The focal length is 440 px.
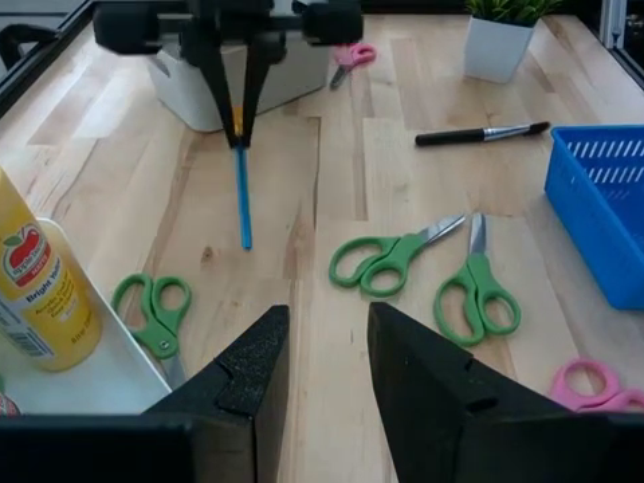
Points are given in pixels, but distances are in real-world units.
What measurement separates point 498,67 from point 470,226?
245mm

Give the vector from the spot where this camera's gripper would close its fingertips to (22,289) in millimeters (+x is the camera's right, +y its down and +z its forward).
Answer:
(-154, 4, 98)

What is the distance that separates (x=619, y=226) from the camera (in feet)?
0.96

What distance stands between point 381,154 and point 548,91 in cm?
23.2

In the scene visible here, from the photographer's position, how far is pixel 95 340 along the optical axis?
0.27 metres

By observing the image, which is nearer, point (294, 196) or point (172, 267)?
point (172, 267)

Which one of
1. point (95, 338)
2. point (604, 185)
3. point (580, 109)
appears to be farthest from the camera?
point (580, 109)

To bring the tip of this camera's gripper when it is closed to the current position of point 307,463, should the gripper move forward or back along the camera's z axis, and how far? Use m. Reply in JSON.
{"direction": "forward", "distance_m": 0.130}

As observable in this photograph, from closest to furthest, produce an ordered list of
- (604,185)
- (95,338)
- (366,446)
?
1. (366,446)
2. (95,338)
3. (604,185)

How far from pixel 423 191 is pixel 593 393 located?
197 mm

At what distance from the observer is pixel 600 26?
603 mm

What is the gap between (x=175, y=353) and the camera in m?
0.28

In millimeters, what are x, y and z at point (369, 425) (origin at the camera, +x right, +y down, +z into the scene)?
(27, 108, 255)

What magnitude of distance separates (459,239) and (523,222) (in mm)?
61

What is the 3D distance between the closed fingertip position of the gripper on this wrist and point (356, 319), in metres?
0.20

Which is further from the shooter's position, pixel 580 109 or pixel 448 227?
pixel 580 109

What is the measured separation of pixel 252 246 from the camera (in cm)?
34.5

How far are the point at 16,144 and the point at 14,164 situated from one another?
3.6cm

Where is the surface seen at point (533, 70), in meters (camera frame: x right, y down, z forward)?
(0.255, -0.208, 0.546)

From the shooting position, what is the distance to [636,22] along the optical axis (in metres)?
0.66

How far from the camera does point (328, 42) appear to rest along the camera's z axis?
1.030 ft

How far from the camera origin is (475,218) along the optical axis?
1.206 feet

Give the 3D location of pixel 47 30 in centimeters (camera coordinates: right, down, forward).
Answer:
(-36.0, -27.8, 54.2)

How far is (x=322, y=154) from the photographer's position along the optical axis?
425 millimetres

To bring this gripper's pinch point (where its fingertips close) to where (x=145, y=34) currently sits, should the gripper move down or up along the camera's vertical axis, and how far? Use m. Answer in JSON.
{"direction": "up", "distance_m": 0.162}

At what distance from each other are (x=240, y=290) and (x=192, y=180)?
137 millimetres

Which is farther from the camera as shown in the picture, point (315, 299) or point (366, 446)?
point (315, 299)
